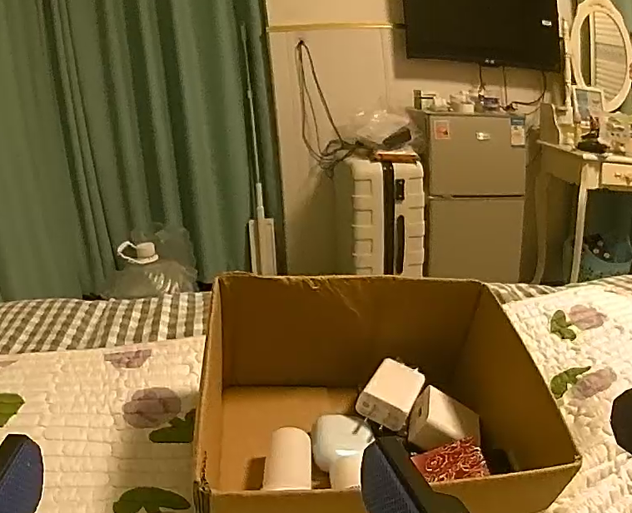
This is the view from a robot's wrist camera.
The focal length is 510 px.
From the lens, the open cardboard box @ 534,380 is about 0.3 m away.
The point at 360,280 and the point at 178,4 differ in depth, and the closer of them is the point at 360,280.
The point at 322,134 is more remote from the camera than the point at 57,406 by 1.7 m.
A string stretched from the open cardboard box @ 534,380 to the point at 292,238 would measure 2.0 m.
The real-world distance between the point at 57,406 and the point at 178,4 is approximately 2.0 m.
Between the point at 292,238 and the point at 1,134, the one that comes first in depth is the point at 1,134.
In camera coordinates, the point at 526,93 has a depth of 2.1 m.
